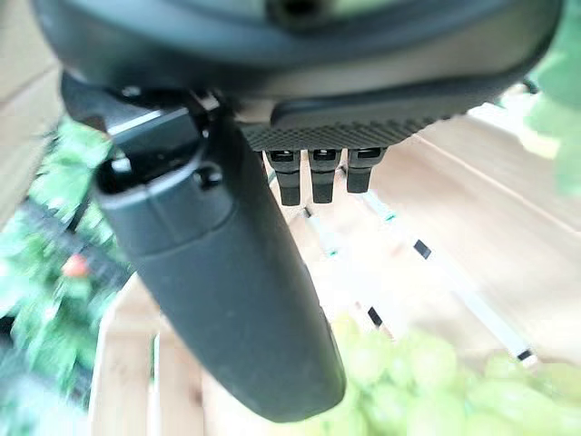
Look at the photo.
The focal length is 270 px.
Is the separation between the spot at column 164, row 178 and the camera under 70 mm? Yes
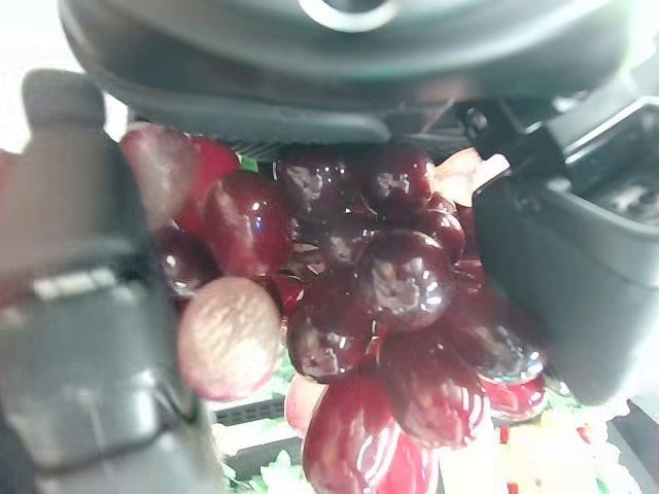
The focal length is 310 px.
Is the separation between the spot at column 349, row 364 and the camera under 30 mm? No
